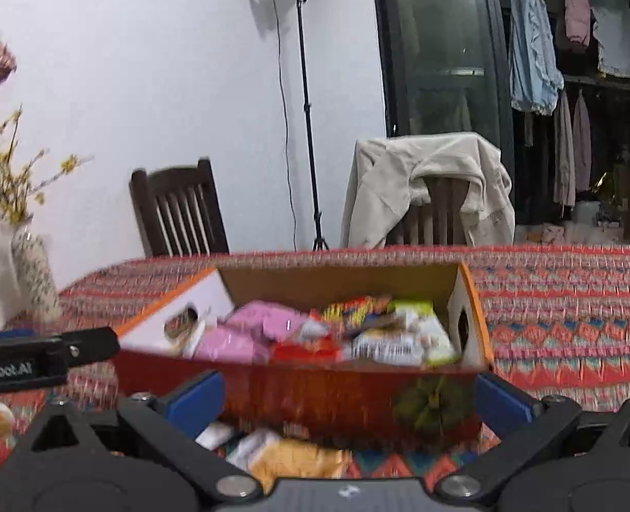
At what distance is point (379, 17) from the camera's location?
1.77m

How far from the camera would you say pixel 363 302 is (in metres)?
0.45

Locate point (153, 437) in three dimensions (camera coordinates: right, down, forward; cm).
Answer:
(-3.5, 3.7, 6.8)

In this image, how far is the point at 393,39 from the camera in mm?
1817

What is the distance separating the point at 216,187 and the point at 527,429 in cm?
142.5

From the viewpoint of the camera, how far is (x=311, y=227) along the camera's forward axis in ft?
6.63

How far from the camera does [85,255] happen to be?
2.691ft

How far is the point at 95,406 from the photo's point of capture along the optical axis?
32.9 centimetres

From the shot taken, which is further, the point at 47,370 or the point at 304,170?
the point at 304,170

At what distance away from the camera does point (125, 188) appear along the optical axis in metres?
0.96

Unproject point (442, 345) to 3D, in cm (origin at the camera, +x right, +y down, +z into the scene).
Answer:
(11.4, 8.0, 32.4)

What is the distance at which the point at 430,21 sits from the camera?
1.79m

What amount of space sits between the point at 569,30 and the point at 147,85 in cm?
254.8

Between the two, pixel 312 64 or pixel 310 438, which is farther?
pixel 312 64

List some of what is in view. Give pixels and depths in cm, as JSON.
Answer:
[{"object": "tabletop", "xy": [607, 324], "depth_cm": 35.4}]

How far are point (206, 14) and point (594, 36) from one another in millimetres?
2632

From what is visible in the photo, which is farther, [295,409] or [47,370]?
[295,409]

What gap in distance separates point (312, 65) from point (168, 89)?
937 millimetres
